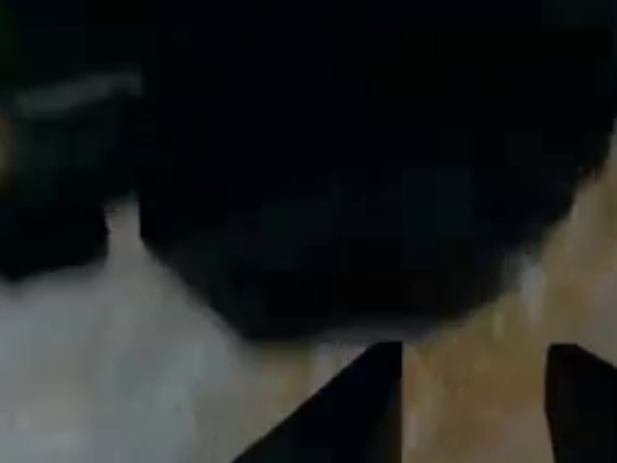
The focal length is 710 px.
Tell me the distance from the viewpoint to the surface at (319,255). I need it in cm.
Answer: 11.4 cm
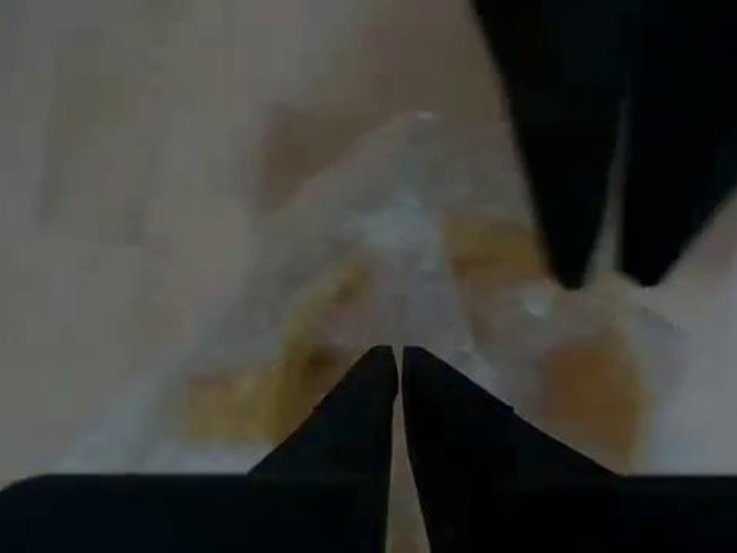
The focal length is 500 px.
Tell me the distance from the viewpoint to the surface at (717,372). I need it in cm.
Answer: 23.5 cm
